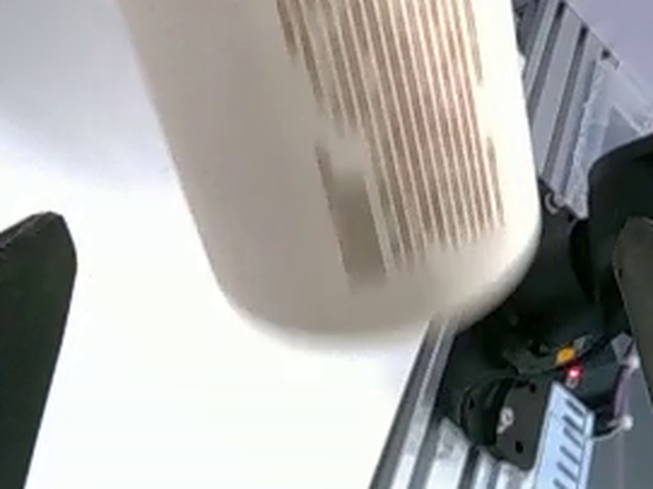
[request] How far back from the lens is the surface at 519,355?
[reply] 53.0 cm
[request] Where along the depth axis is the surface at 336,13, counting from the camera?
[reply] 14.1 cm
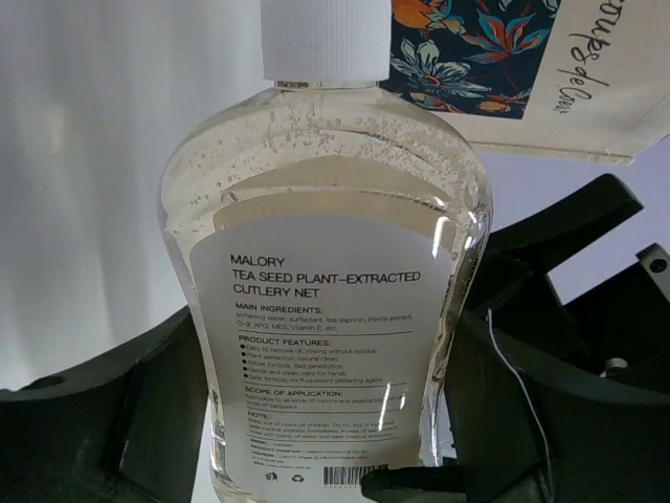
[request] How far back from the lens is the surface at 180,357?
[reply] 10.2 cm
[request] Where along the depth axis is the surface at 308,192, counting from the camera?
[reply] 9.2 cm
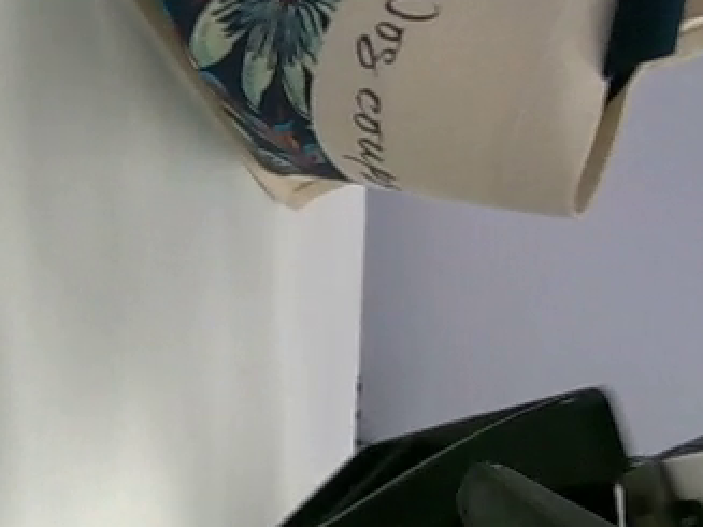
[request] How far back from the lens is the surface at 304,480?
[reply] 66.5 cm
[request] Where along the depth axis is the surface at 486,508, counting from the camera?
[reply] 13.8 cm
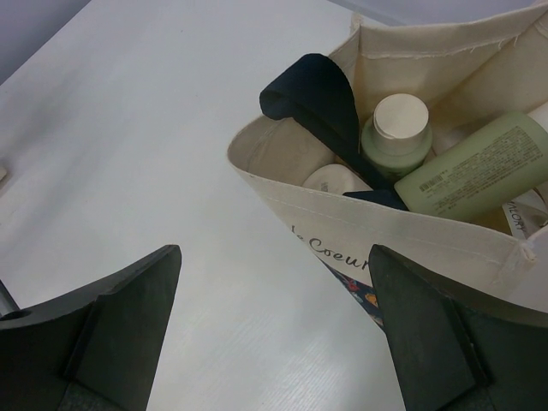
[request] How far back from the lens is the surface at 439,46?
[reply] 23.9 cm
[request] Where along the depth axis is the surface at 339,122, counting from the camera?
[reply] 27.2 cm
